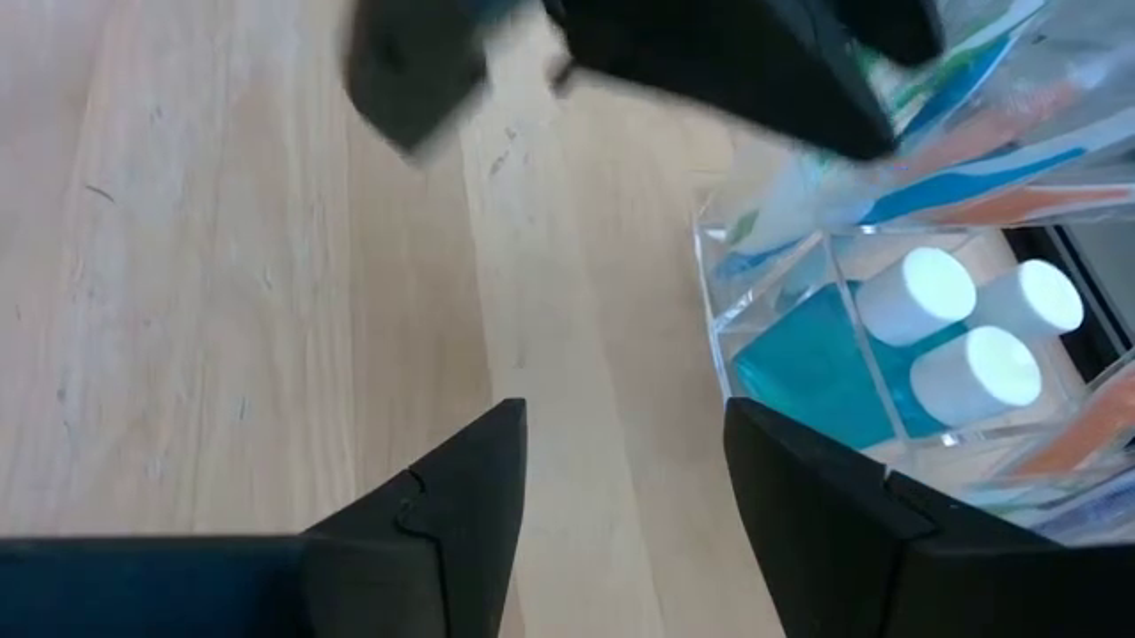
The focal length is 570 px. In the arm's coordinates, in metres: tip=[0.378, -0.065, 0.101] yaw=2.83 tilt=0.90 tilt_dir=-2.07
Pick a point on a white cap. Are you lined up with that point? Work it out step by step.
White cap: pixel (915, 298)
Going straight down, the gripper lands at: (533, 519)
Error right in the picture ≈ 0.085 m
Error up in the picture ≈ 0.043 m
Picture right, in the arm's axes = (cos(yaw), sin(yaw)) = (cos(2.83), sin(2.83)) = (-0.952, 0.307)
Picture up, in the arm's axes = (-sin(yaw), cos(yaw)) = (-0.307, -0.952)
Move = error right × picture right + error up × picture up = 0.085 × (-0.952, 0.307) + 0.043 × (-0.307, -0.952) = (-0.094, -0.015) m
Target = tip + move = (0.378, -0.065) + (-0.094, -0.015) = (0.284, -0.080) m
Length of the move = √((-0.094)² + (-0.015)²) = 0.095 m
Lined up (within 0.02 m)? 0.095 ≥ 0.02, so no
